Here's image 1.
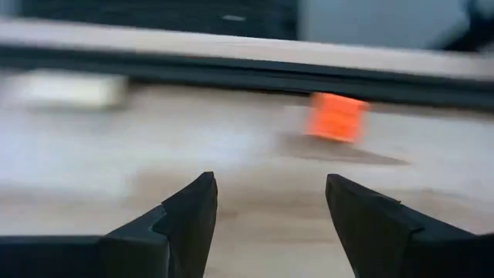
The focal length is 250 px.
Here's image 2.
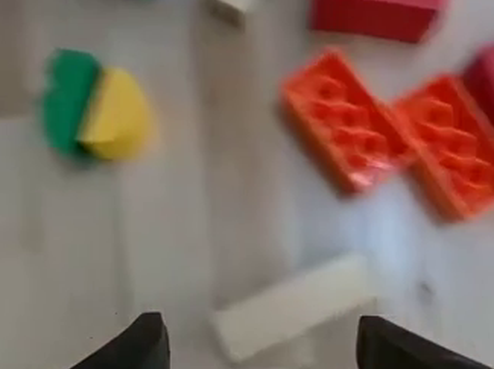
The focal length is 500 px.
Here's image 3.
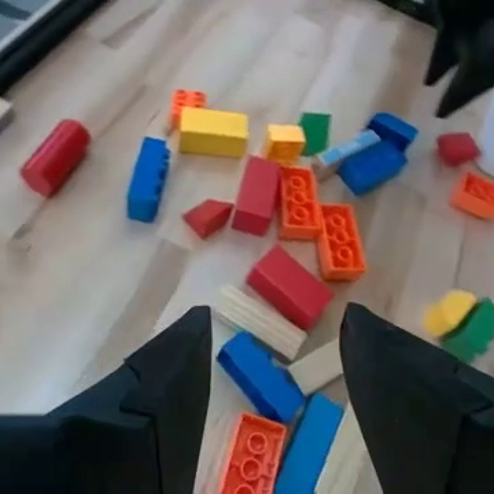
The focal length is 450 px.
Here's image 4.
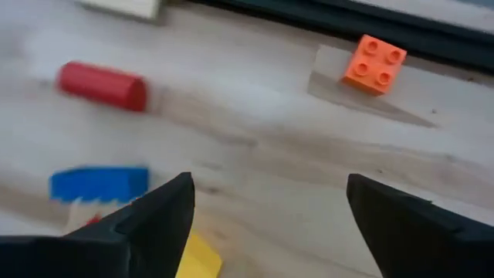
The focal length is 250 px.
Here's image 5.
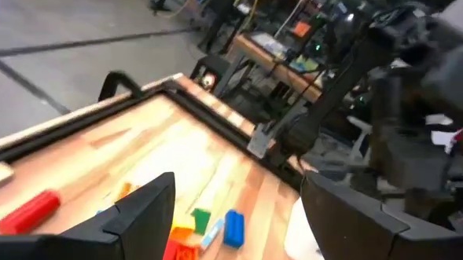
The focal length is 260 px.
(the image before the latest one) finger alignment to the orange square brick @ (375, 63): 0.075 m to the right; 0.046 m up
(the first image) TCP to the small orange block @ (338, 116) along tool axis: 0.083 m
